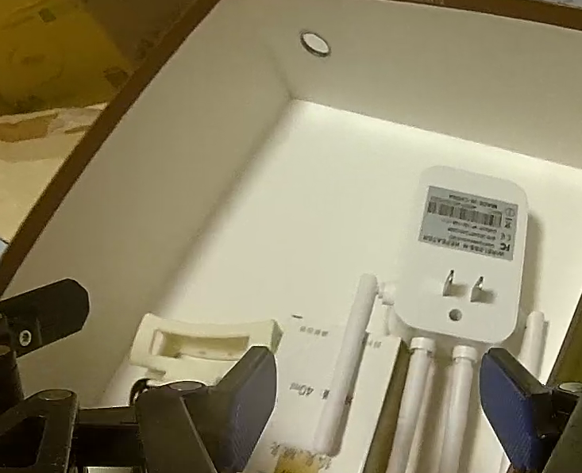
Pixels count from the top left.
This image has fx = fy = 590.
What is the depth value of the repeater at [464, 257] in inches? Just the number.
10.4
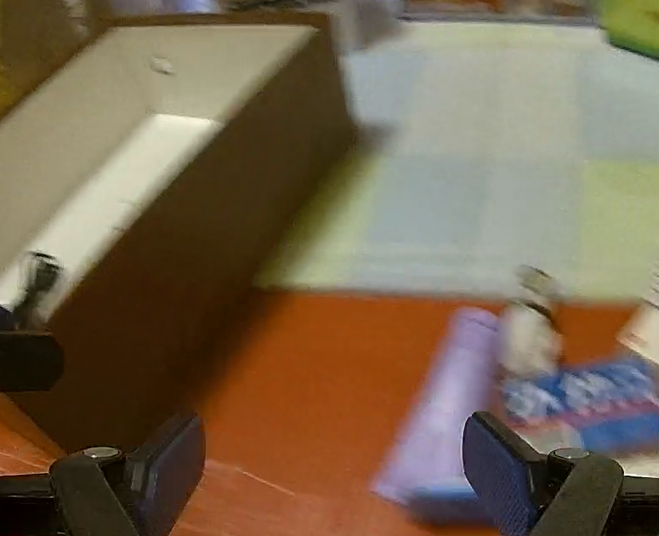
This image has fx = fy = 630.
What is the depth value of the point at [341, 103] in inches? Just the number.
19.0
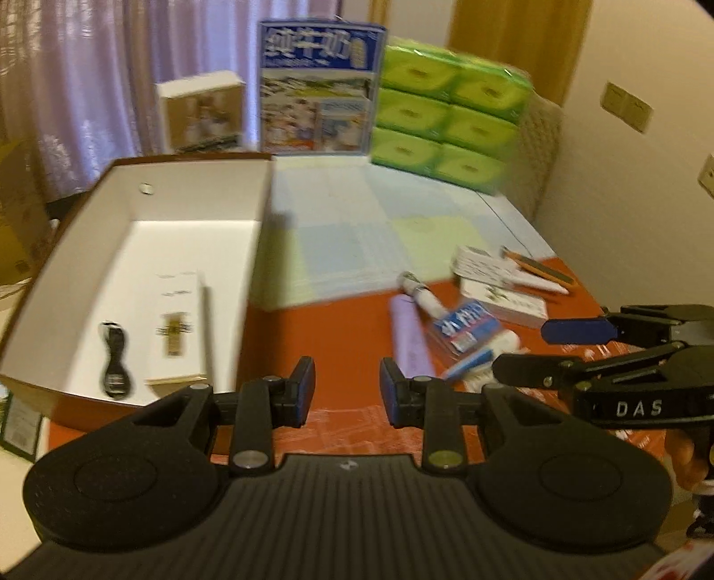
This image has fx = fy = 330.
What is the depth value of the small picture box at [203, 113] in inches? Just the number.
17.1
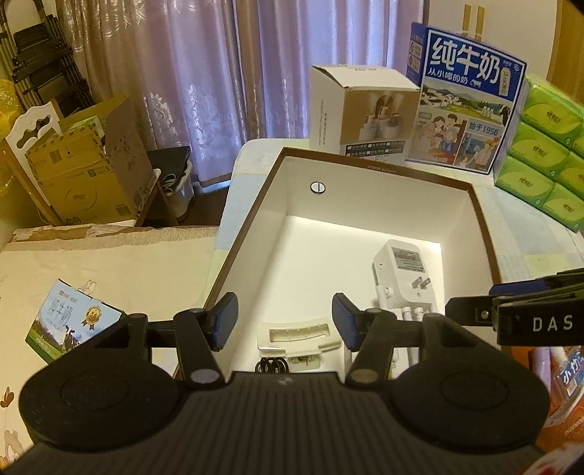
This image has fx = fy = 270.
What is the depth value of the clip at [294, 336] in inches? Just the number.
10.3
